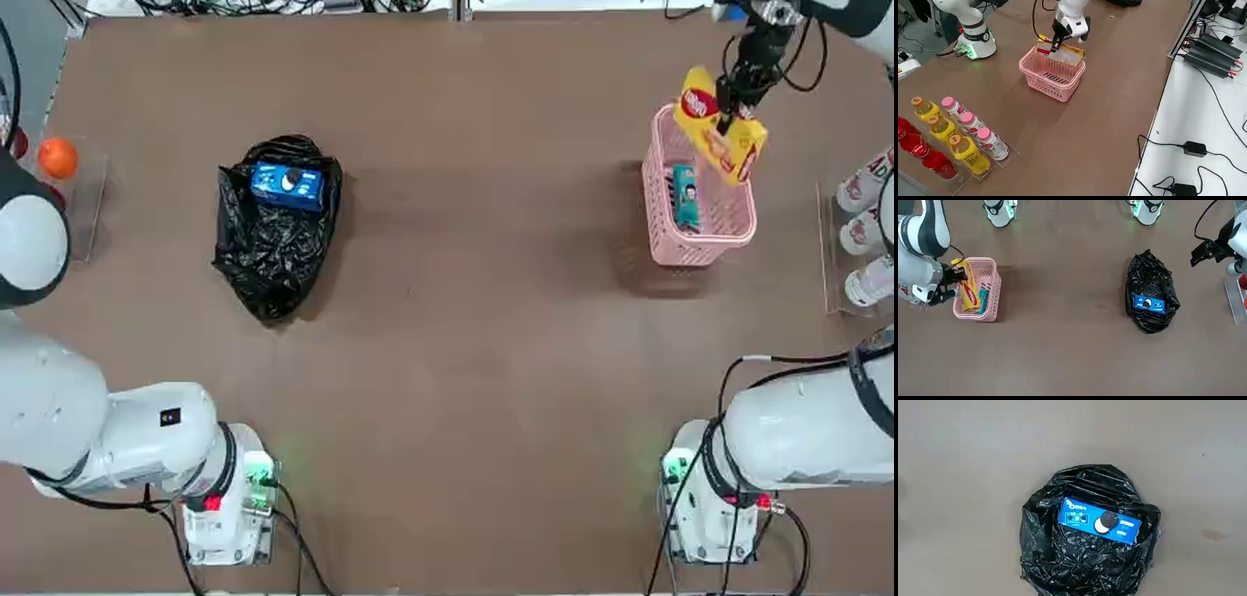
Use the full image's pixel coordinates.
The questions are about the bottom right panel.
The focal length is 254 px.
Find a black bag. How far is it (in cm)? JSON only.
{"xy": [1087, 571], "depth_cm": 64.3}
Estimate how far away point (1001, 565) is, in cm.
65.3
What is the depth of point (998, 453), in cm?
58.9
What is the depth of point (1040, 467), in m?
0.594
